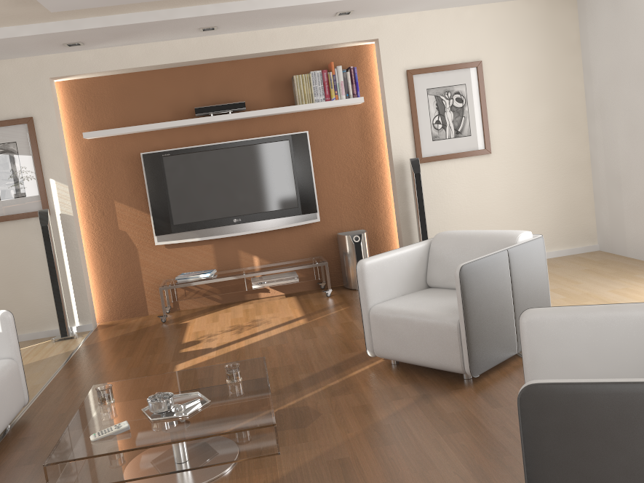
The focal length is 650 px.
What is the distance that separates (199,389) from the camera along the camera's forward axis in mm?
3064

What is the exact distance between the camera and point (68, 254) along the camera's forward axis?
19.1 ft

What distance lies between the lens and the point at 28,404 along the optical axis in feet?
13.4

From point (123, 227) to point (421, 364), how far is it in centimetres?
356

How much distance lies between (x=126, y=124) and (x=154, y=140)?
30 cm

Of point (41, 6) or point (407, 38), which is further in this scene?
point (407, 38)

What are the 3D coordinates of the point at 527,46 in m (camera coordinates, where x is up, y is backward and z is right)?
(1.87, -6.19, 1.97)

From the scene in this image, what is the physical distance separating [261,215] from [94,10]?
2362 millimetres

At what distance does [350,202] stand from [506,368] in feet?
9.94

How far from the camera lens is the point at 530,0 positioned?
6.14m

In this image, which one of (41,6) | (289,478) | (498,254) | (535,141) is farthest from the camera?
(535,141)

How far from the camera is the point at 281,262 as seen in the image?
20.3ft

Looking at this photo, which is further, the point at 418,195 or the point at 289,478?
the point at 418,195

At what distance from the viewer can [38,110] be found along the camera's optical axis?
5654 mm

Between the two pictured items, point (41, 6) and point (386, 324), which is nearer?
point (386, 324)

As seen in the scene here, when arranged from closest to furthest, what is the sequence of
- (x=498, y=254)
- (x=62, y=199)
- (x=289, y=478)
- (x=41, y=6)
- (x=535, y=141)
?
(x=289, y=478), (x=498, y=254), (x=41, y=6), (x=62, y=199), (x=535, y=141)

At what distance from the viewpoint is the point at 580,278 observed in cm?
547

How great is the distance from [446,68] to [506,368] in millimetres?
3375

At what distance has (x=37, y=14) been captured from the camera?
181 inches

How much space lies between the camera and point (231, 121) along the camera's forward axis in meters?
6.14

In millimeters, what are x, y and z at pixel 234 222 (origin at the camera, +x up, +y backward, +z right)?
(185, -6160, -837)

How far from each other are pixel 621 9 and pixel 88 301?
17.6 feet

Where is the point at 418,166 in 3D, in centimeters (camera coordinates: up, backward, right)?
(70, -597, 89)
